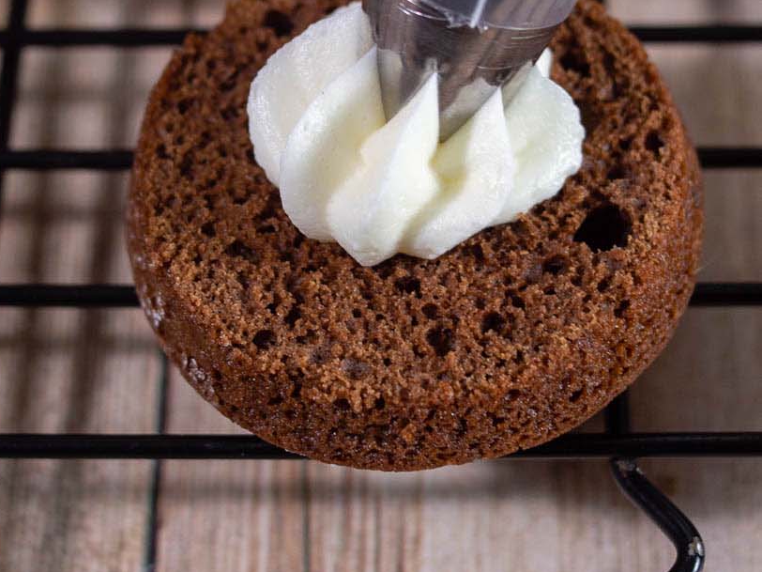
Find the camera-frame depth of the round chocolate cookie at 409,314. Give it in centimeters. 24.2
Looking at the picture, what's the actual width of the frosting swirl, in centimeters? 3.9
